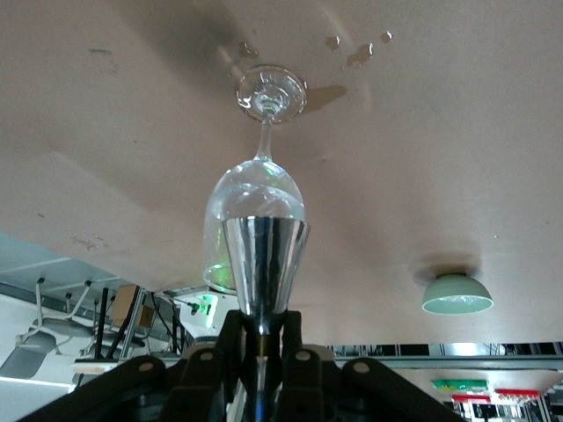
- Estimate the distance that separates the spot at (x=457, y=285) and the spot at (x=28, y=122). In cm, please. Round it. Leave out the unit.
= 74
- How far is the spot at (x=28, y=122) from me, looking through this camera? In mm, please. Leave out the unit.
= 392
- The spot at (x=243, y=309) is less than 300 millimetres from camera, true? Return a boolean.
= true
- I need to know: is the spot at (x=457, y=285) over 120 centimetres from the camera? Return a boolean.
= false
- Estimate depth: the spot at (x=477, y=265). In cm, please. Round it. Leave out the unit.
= 66
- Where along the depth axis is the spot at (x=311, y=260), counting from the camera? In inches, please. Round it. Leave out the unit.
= 27
